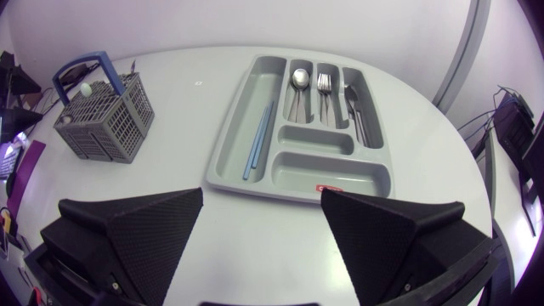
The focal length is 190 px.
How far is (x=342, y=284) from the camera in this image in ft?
0.63

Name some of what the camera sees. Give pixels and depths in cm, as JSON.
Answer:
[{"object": "fork", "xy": [324, 87], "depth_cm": 44.3}, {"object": "spoon", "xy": [298, 83], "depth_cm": 44.3}, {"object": "knife", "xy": [354, 107], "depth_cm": 40.6}, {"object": "blue stick", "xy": [257, 142], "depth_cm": 34.1}]

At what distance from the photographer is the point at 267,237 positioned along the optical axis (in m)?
0.24

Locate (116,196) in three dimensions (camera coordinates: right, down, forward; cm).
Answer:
(-26.9, 9.8, 26.8)

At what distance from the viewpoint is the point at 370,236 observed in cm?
5.8

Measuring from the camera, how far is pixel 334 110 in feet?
1.30

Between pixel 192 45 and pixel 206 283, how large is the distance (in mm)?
770

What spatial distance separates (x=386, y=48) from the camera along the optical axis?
22.14 inches

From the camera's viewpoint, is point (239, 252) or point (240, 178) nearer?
point (239, 252)

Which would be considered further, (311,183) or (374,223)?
(311,183)

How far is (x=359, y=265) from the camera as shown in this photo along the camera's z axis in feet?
0.20

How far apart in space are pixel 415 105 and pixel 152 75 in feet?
2.73

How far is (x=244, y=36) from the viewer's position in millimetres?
625

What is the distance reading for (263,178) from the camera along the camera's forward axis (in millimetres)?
261

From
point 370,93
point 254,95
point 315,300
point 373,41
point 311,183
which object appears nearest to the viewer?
point 315,300

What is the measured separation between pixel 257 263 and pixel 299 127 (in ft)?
0.71

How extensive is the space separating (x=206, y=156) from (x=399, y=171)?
0.36 metres

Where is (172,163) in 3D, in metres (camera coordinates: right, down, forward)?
(-0.164, 0.037, 0.319)
